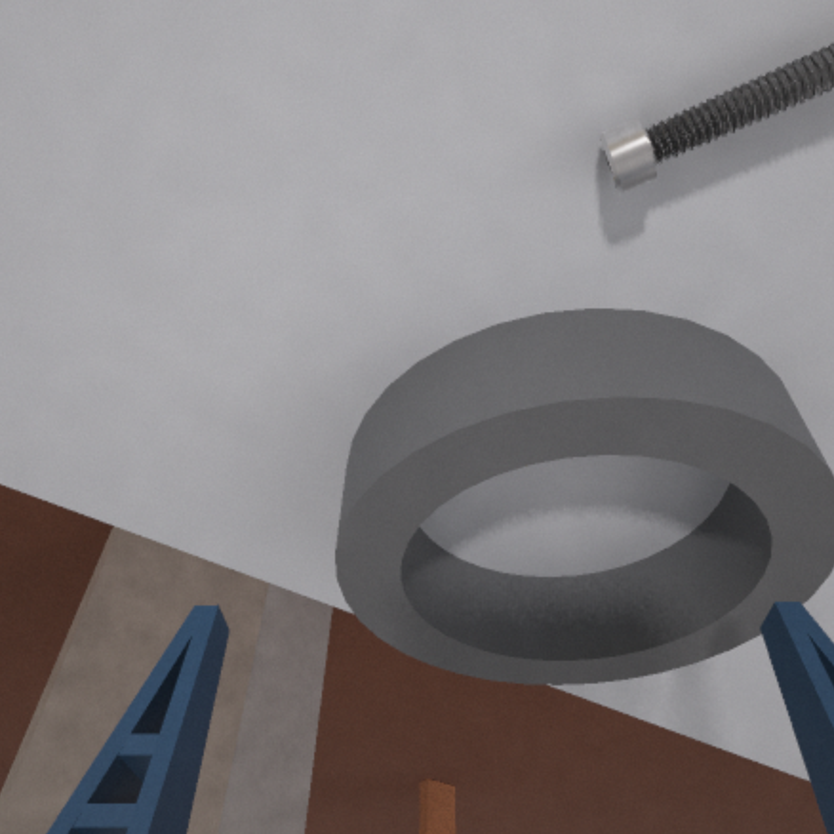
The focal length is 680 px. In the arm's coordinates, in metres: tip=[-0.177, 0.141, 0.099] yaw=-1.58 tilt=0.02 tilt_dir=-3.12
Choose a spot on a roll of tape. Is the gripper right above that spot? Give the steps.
Roll of tape: pixel (585, 410)
Spot straight below the gripper: (481, 432)
Offset right in the picture ~ 0.016 m
Offset up in the picture ~ 0.030 m
Picture right, in the arm's axes = (cos(yaw), sin(yaw)) = (cos(-1.58), sin(-1.58)) = (-0.009, -1.000)
Picture up, in the arm's axes = (-sin(yaw), cos(yaw)) = (1.000, -0.009)
Move = offset right * picture right + offset up * picture up = 0.016 * (-0.009, -1.000) + 0.030 * (1.000, -0.009) = (0.030, -0.016) m
New position = tip + move = (-0.177, 0.141) + (0.030, -0.016) = (-0.147, 0.125) m
Distance to move = sqrt(0.030**2 + (-0.016)**2) = 0.034 m
Lined up (within 0.02 m)? 0.034 >= 0.02, so no
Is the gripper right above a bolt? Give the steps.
Bolt: pixel (756, 99)
Spot straight below the gripper: (481, 432)
Offset right in the picture ~ 0.036 m
Offset up in the picture ~ 0.071 m
Picture right, in the arm's axes = (cos(yaw), sin(yaw)) = (cos(-1.58), sin(-1.58)) = (-0.009, -1.000)
Picture up, in the arm's axes = (-sin(yaw), cos(yaw)) = (1.000, -0.009)
Move = offset right * picture right + offset up * picture up = 0.036 * (-0.009, -1.000) + 0.071 * (1.000, -0.009) = (0.071, -0.037) m
New position = tip + move = (-0.177, 0.141) + (0.071, -0.037) = (-0.106, 0.104) m
Distance to move = sqrt(0.071**2 + (-0.037)**2) = 0.080 m
Lined up (within 0.02 m)? 0.080 >= 0.02, so no
